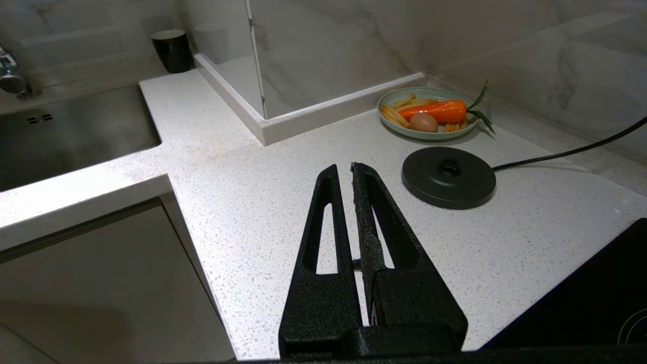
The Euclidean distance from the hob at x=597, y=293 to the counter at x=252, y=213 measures 0.410 meters.
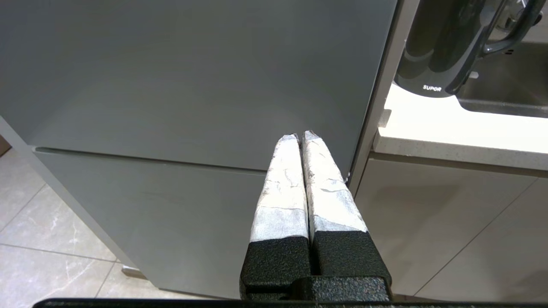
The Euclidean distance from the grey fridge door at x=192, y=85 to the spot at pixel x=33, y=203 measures 1.437 meters.
